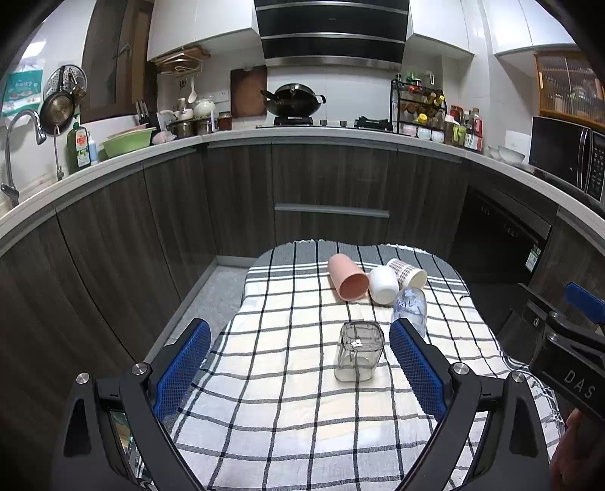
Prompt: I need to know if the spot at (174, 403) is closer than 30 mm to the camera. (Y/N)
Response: N

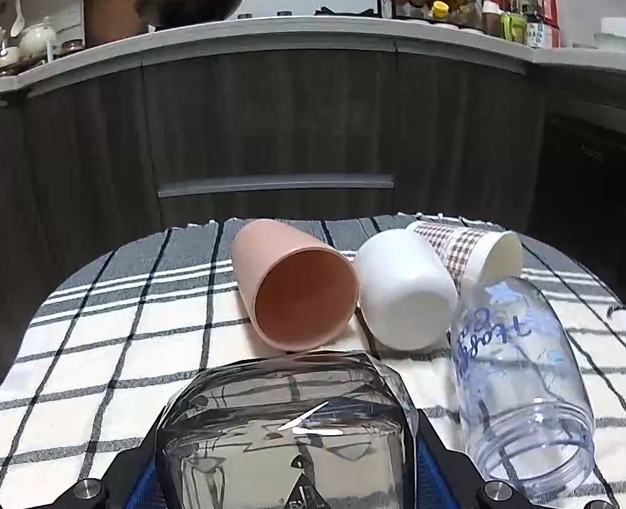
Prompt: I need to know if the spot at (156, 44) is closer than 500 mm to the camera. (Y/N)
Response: N

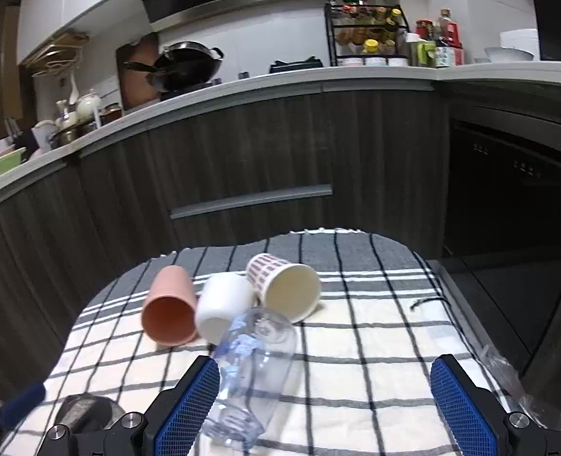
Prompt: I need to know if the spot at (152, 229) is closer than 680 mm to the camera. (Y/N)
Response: N

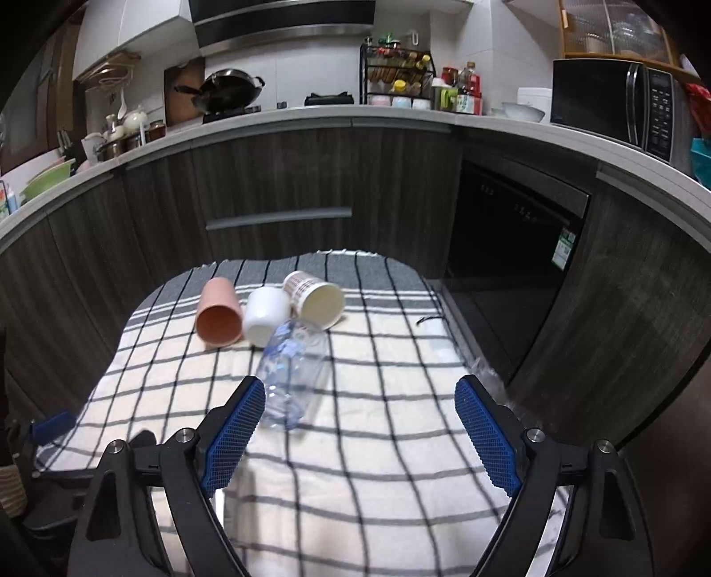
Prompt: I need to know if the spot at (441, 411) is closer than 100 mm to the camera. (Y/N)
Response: N

